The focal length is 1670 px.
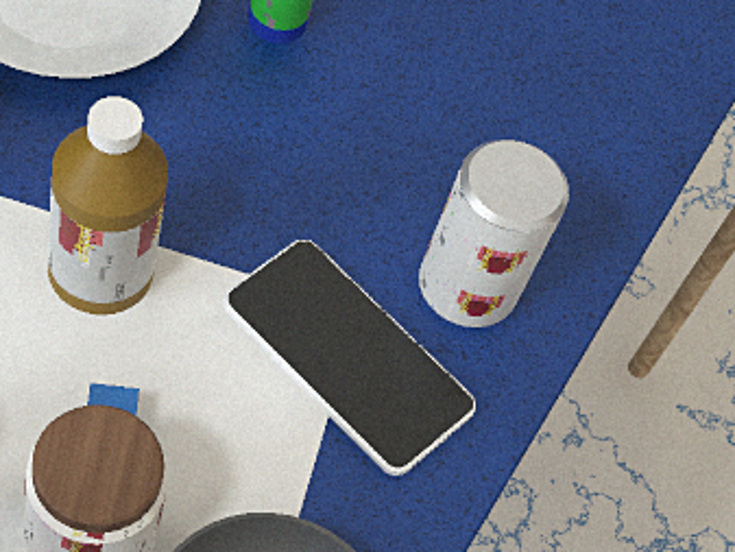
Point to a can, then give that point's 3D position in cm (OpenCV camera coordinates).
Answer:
(491, 232), at (7.3, -2.6, 99.0)

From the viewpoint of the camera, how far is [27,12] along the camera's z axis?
1.15 meters

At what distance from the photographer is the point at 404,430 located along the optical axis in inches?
40.29

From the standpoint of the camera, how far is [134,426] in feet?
2.93

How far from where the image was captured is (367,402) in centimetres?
102.9

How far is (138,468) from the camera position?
0.88 metres

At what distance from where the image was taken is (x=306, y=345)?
104.2 cm
